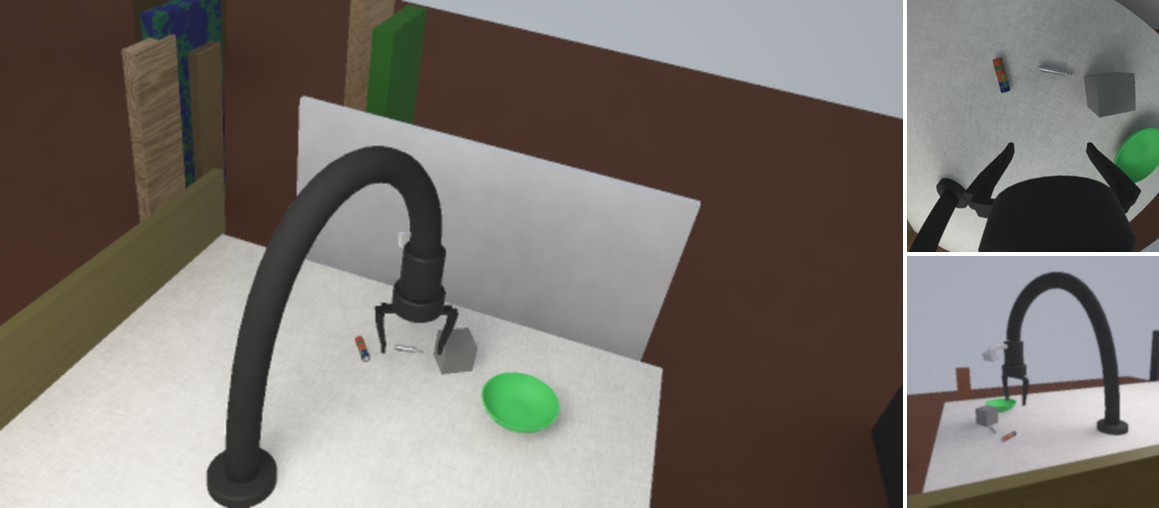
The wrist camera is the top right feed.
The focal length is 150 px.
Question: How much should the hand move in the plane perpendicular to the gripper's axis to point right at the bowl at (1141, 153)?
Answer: right 18.8cm; down 6.8cm

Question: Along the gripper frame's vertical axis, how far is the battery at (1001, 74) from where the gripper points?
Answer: up 7.7cm

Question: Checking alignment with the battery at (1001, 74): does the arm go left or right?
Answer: left

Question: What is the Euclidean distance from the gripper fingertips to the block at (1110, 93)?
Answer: 9.5cm

